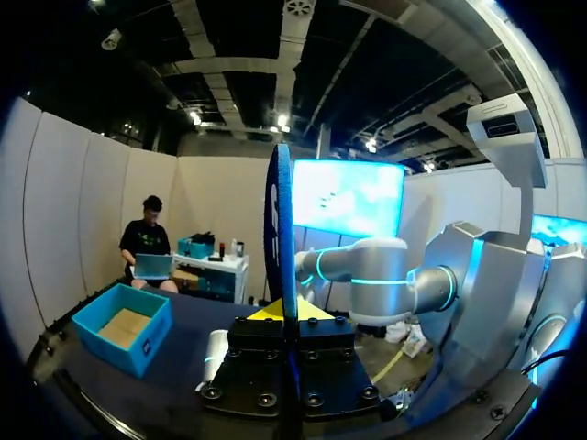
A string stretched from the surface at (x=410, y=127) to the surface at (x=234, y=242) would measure 5.08 m.
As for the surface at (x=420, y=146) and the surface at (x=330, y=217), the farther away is the surface at (x=420, y=146).
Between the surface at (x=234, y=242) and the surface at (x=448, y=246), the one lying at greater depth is the surface at (x=234, y=242).
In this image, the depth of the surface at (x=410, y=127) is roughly 4.00 m.
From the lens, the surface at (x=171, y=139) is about 4.69 m away.
